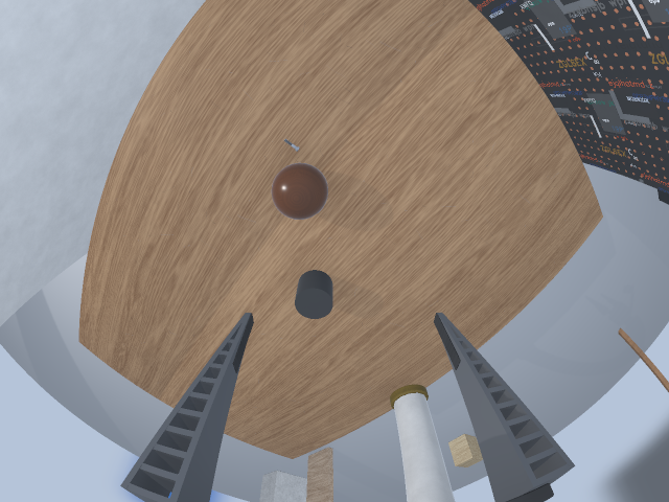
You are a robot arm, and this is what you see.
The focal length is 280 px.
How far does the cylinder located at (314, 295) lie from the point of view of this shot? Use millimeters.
Maybe 379 mm.
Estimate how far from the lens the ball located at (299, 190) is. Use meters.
0.298 m.
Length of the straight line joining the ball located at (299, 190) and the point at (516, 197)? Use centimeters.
About 33.9 cm, straight-line.
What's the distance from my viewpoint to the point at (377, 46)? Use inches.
About 11.1 in.
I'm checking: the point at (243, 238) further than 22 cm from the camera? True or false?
true
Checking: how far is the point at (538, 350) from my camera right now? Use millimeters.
1423 mm, roughly.
